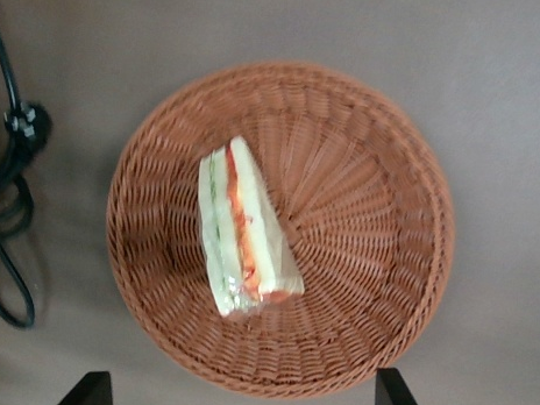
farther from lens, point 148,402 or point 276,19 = point 148,402
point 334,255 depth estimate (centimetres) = 41
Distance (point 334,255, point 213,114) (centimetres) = 16
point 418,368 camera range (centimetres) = 44
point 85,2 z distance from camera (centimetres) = 42
